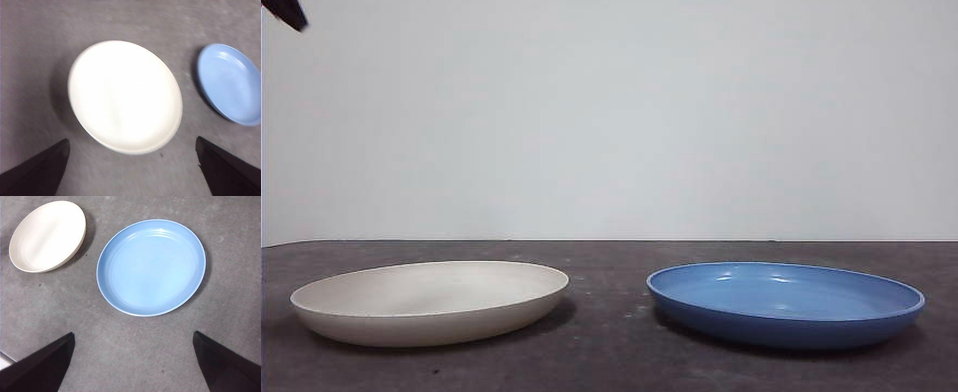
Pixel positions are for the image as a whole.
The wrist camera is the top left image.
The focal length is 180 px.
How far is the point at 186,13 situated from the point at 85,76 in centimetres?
34.4

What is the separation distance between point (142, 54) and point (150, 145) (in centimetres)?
17.7

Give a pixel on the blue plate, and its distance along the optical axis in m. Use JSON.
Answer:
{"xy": [230, 83], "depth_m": 0.453}

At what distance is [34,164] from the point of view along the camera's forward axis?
0.088 metres

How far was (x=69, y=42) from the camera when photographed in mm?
343

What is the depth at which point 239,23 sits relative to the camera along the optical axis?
57.7 cm

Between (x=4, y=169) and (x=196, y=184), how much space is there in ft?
0.981

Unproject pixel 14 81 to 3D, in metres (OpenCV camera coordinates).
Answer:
(-0.182, -0.026, 0.284)

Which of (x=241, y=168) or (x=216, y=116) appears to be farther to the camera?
(x=216, y=116)

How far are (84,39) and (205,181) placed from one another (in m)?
0.347

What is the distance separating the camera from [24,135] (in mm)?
263

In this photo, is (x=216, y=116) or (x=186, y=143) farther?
(x=216, y=116)

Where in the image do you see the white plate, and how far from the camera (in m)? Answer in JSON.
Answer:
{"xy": [125, 95], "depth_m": 0.343}

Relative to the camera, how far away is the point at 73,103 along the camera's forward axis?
28.2 centimetres

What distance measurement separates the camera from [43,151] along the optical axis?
0.101 meters

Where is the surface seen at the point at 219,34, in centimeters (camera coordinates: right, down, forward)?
(23.9, -17.6, 51.8)

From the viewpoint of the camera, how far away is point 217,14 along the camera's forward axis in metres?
0.550

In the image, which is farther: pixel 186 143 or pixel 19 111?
pixel 186 143

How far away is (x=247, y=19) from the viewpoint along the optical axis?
605 millimetres
